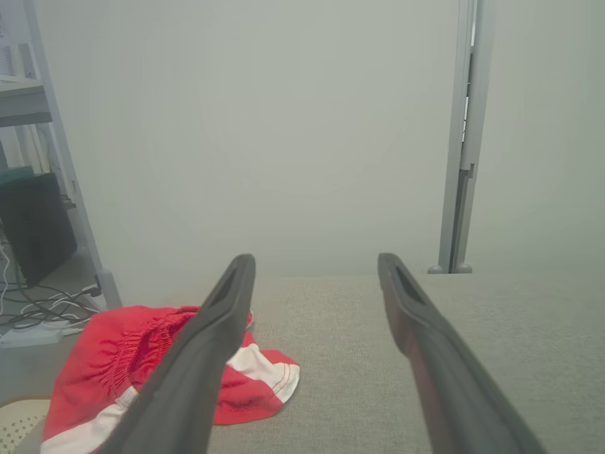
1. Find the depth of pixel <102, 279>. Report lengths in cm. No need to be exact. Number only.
90
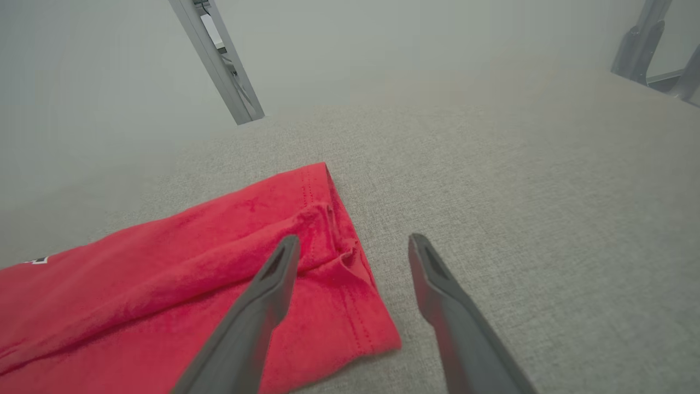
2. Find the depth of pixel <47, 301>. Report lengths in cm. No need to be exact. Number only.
15
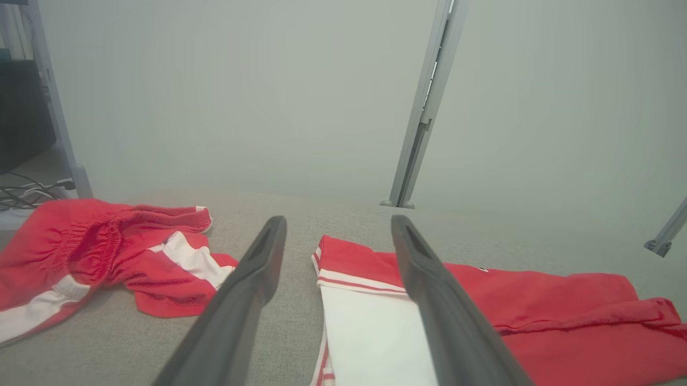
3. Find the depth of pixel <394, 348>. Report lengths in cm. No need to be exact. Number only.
22
